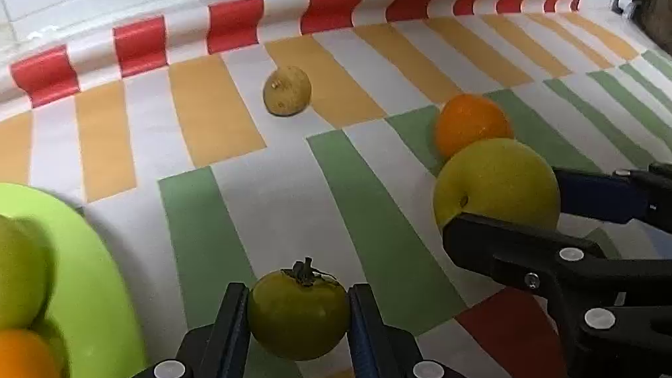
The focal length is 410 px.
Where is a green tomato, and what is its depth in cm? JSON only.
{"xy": [297, 308], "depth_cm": 10.5}
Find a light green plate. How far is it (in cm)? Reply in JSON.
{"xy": [88, 322], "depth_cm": 12.4}
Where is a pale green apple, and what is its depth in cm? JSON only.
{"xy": [502, 180], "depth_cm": 12.9}
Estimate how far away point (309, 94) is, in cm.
22.0
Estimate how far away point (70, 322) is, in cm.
12.6
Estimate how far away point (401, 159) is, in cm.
20.1
